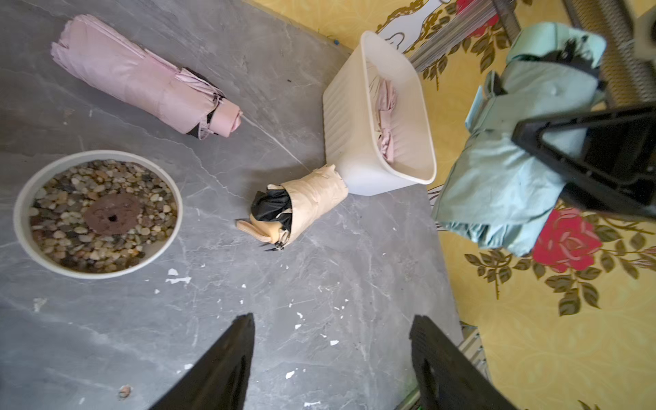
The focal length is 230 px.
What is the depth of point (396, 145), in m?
0.474
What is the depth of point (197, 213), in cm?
28.6
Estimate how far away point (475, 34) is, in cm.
58.9
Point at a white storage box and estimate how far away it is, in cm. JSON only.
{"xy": [370, 175], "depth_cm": 35.7}
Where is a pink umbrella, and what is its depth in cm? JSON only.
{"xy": [94, 53], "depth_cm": 22.2}
